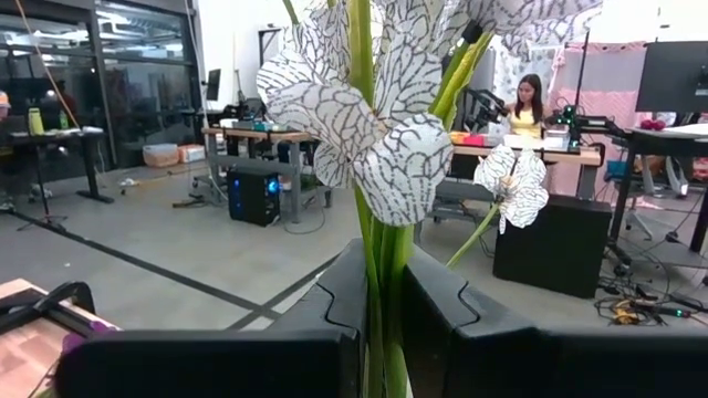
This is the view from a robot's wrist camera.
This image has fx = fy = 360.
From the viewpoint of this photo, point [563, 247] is 2.22 m away.
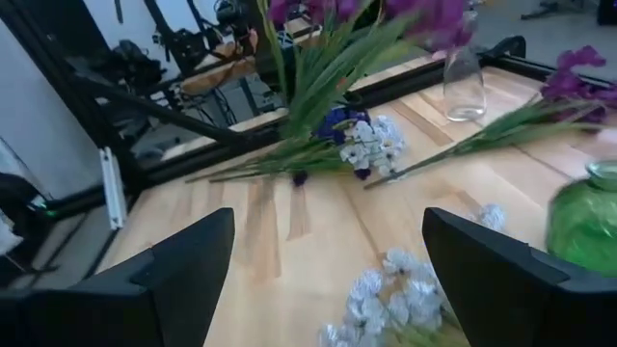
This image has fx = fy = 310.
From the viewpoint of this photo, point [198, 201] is 0.52 m away.
